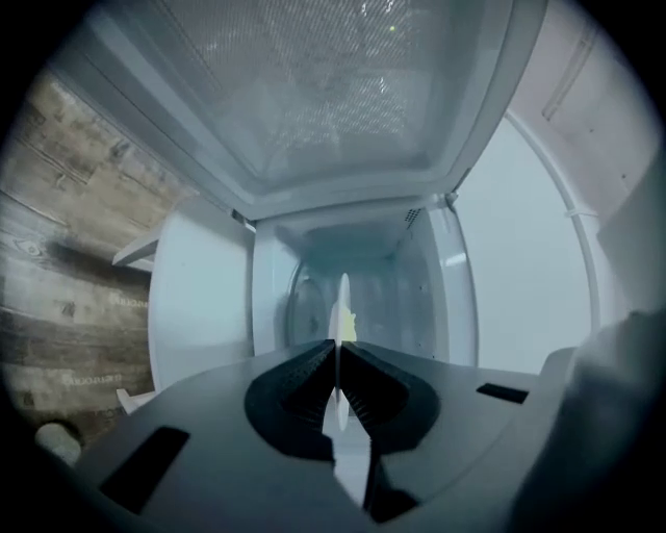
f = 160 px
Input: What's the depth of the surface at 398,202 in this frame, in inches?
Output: I'd say 5.8 in.
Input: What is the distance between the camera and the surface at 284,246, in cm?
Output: I'd estimate 19.5 cm.
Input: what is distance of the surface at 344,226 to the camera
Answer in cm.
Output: The surface at 344,226 sits about 19.5 cm away.
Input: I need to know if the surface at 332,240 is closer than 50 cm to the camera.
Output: Yes
